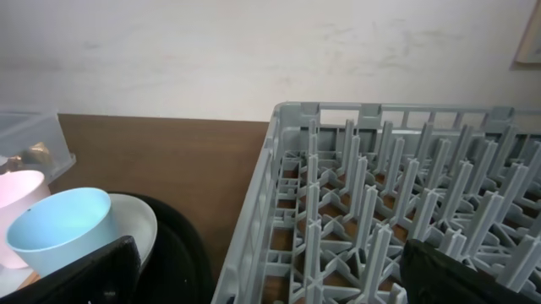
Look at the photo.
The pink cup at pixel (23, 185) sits 32.4 centimetres from the gripper's fingertips.
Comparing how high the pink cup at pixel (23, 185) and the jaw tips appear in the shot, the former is higher.
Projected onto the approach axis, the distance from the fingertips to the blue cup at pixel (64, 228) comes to 13.9 centimetres.
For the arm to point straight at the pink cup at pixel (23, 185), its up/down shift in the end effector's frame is 8.1 centimetres down.
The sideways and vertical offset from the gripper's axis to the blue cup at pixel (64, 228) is 20.2 centimetres left and 11.0 centimetres down.
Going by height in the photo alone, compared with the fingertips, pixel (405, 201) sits higher.
